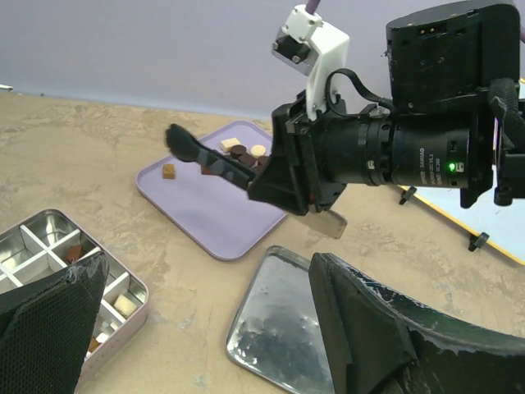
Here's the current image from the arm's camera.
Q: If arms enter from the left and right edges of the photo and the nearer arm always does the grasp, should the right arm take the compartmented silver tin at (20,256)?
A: no
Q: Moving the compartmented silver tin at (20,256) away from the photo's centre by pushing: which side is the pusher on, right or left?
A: right
